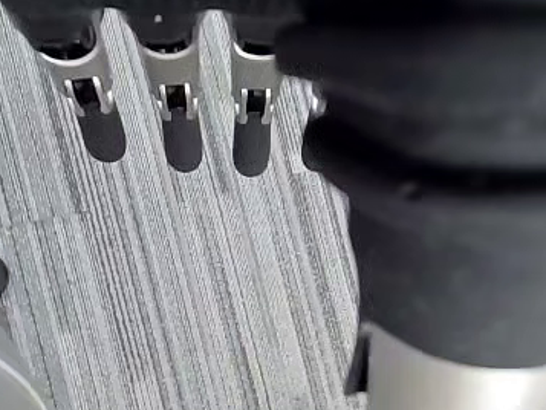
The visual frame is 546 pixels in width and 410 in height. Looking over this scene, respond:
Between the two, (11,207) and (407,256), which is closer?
(407,256)

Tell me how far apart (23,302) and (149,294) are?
146 mm

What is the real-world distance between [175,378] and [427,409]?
573 mm

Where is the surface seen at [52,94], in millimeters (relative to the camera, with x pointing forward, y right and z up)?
(567, -271, 136)

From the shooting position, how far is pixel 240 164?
0.633ft

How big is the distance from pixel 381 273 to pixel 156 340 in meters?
0.57

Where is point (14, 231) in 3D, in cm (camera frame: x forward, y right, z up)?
(51.6, -29.8, -3.0)

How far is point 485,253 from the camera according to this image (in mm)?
47

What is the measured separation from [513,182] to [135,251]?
576mm

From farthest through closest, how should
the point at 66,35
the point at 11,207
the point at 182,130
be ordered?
the point at 11,207
the point at 182,130
the point at 66,35

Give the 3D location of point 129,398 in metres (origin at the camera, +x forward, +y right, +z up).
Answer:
(0.543, -0.177, -0.238)

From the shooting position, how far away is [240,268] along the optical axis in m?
0.65

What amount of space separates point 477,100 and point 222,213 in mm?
619

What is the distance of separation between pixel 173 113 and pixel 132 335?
46.0 centimetres

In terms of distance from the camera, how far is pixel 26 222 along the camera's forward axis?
1.721ft

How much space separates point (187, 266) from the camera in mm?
612

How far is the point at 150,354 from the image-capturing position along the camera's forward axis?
566 mm

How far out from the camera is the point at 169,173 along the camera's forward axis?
62.5 cm

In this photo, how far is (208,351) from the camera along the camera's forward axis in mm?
605

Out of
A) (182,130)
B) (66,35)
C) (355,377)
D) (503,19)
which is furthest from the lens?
(182,130)

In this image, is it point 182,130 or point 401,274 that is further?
point 182,130

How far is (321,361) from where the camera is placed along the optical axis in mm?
686
